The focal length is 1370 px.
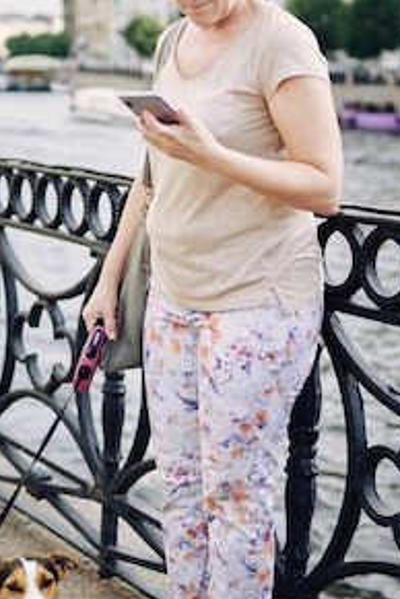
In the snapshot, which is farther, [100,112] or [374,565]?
[100,112]

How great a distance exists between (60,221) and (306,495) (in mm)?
1141

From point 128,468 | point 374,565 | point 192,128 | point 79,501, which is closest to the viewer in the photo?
point 192,128

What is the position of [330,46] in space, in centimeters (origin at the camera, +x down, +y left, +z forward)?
(-1328, -687, 7123)

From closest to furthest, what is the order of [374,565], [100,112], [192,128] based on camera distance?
[192,128] → [374,565] → [100,112]

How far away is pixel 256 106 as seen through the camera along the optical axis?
8.46ft

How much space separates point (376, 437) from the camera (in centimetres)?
987

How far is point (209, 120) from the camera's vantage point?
259 centimetres

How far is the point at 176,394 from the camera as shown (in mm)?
2820

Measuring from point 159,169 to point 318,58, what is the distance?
42 centimetres

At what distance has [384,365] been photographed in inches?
493

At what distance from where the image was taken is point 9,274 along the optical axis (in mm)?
4257

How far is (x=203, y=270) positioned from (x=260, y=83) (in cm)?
39

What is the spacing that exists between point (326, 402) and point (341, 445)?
1196 millimetres

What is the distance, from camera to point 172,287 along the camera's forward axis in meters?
2.75

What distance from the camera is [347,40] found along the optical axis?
66447 millimetres

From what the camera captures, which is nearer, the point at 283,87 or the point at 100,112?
the point at 283,87

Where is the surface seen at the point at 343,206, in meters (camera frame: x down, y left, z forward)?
(-0.19, -0.30, 2.87)

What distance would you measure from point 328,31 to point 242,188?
70393 millimetres

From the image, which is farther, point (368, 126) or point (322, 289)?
point (368, 126)

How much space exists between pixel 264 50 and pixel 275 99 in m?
0.10

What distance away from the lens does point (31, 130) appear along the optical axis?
55306mm

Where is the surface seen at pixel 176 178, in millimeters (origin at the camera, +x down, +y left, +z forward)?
(-239, 47, 2687)
